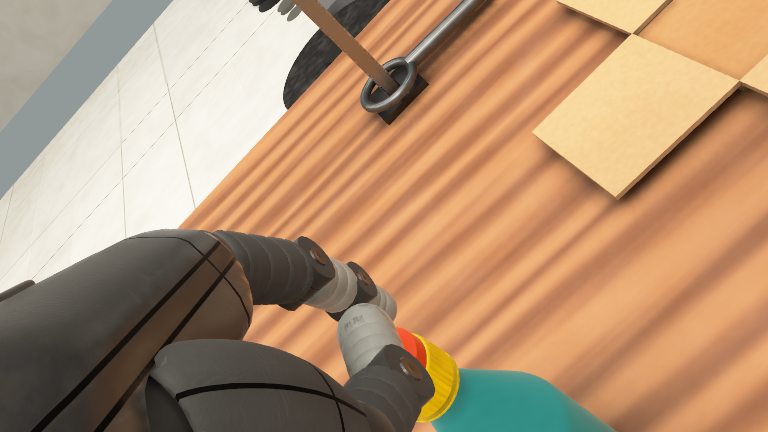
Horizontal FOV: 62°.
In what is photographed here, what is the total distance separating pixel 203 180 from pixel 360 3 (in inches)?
40.49

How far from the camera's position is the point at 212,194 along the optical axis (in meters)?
0.82

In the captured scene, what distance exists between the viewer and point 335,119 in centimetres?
71.1

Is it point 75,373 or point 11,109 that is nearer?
point 75,373

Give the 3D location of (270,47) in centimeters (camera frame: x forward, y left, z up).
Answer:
(314.3, 55.9, 83.0)

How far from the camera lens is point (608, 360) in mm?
363

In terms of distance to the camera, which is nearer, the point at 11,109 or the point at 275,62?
the point at 275,62

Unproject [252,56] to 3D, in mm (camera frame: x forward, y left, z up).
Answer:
(3240, 668, 810)

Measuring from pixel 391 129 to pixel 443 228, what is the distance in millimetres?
159

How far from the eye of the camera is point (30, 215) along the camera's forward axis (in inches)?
174.90

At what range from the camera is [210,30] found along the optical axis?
3942mm

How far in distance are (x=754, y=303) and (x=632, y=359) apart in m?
0.07

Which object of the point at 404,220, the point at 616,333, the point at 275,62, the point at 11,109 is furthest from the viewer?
the point at 11,109

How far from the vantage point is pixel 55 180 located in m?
4.49

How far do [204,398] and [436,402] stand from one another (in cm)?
16.4

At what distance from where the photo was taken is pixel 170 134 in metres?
3.43

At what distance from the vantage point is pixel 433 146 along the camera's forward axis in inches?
22.47

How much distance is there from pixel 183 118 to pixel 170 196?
624 mm

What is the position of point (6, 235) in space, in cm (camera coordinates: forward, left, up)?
(458.7, 271.4, -14.0)

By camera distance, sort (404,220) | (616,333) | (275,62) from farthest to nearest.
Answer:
(275,62) > (404,220) > (616,333)

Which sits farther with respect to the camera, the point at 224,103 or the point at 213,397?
the point at 224,103

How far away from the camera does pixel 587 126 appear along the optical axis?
1.467 feet
